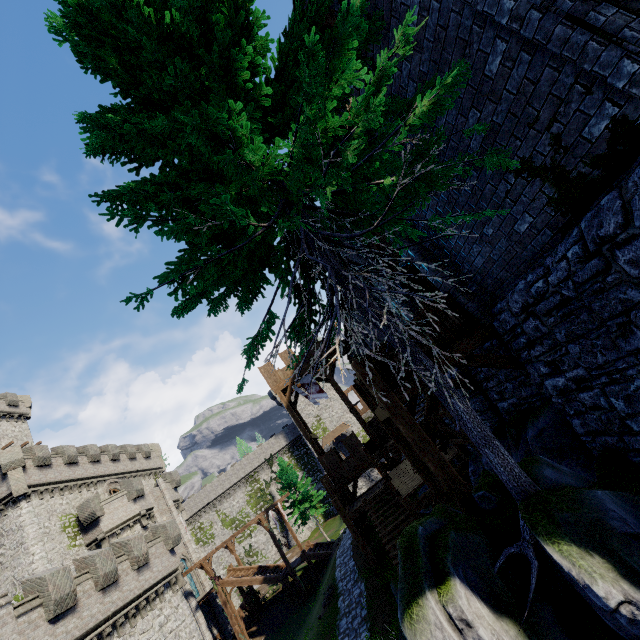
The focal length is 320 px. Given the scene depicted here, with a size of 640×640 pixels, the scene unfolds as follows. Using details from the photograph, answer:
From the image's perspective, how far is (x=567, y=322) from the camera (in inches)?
197

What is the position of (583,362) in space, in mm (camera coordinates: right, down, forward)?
(4191, 676, 5090)

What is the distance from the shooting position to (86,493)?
30875 millimetres

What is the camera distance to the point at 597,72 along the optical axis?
329 cm

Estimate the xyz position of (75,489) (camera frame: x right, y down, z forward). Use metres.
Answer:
(-22.98, 15.93, 30.08)

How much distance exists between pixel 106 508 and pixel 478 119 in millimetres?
38124

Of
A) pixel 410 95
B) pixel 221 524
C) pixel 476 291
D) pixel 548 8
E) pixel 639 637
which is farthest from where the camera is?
pixel 221 524

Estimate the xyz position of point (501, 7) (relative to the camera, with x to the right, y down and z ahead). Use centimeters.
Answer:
(208, -358, 366)

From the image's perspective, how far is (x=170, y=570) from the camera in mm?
22859

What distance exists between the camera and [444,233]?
4.87 meters

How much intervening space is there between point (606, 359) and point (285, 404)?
21.1m

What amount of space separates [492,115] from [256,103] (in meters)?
3.35

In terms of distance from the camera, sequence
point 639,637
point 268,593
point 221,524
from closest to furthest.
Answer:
point 639,637, point 268,593, point 221,524

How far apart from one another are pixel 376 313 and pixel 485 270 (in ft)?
11.2

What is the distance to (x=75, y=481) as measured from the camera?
30.3 m

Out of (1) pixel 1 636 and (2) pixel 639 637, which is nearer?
(2) pixel 639 637

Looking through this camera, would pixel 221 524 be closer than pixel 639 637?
No

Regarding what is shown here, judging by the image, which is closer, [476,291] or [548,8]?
[548,8]

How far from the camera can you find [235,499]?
183 ft

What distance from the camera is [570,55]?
134 inches

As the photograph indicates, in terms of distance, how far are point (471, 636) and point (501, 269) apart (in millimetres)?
5562

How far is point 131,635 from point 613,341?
26.6m

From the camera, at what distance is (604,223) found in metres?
3.81
